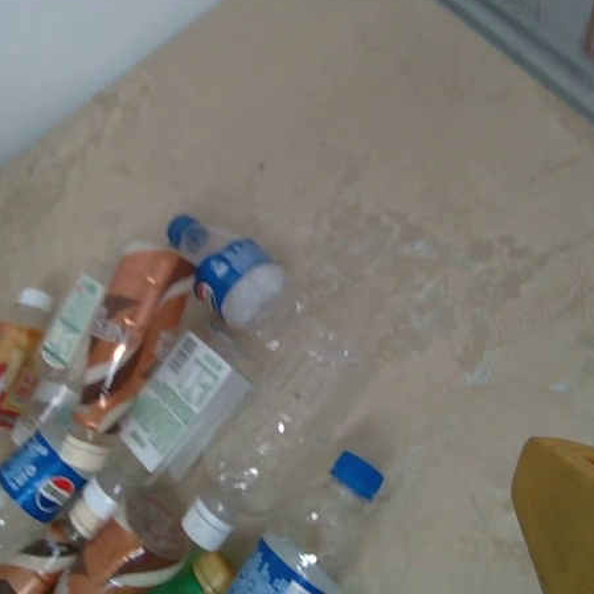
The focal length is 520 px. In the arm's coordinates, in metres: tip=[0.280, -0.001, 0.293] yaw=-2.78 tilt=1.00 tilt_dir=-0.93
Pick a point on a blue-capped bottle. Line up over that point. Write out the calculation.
Blue-capped bottle: at (326, 528)
Going straight down, the gripper lands at: (433, 515)
Gap right in the picture ≈ -0.068 m
Gap up in the picture ≈ -0.007 m
Picture right, in the arm's axes = (cos(yaw), sin(yaw)) = (cos(-2.78), sin(-2.78)) = (-0.935, -0.354)
Picture up, in the arm's axes = (-sin(yaw), cos(yaw)) = (0.354, -0.935)
Move = gap right × picture right + gap up × picture up = -0.068 × (-0.935, -0.354) + (-0.007) × (0.354, -0.935) = (0.061, 0.031) m
Target = tip + move = (0.280, -0.001) + (0.061, 0.031) = (0.341, 0.030) m
Length of the move = √(0.061² + 0.031²) = 0.068 m
Lined up before moving (within 0.02 m)? 0.068 ≥ 0.02, so no
